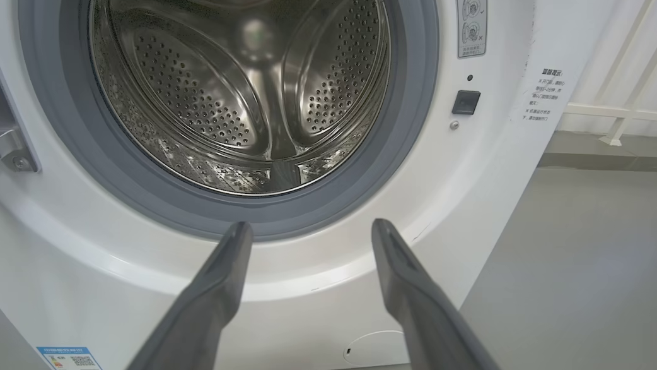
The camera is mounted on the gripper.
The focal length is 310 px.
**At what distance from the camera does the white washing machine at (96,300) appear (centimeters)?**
33.9

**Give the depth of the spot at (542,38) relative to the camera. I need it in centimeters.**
25.2

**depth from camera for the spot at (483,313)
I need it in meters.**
0.667

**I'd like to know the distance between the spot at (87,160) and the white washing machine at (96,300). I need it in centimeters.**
18.5

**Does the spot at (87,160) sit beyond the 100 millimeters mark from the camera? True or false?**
True

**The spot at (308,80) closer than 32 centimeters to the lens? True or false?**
False

